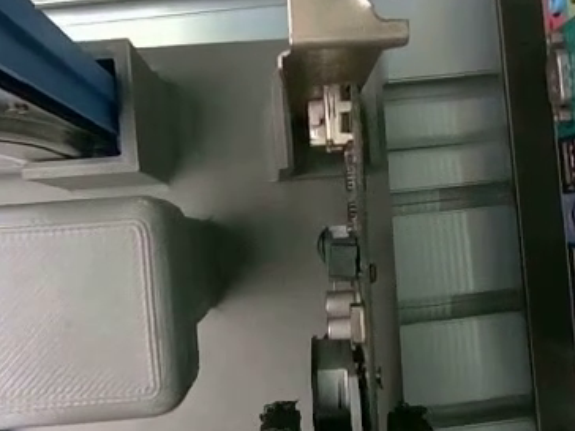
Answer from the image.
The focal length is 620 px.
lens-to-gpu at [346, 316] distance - 146 millimetres
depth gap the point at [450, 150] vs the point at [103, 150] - 42 millimetres
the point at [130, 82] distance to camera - 176 millimetres
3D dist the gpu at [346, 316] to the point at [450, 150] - 100 millimetres
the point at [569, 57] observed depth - 193 millimetres
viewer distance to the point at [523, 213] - 207 millimetres
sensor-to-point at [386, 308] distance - 219 millimetres
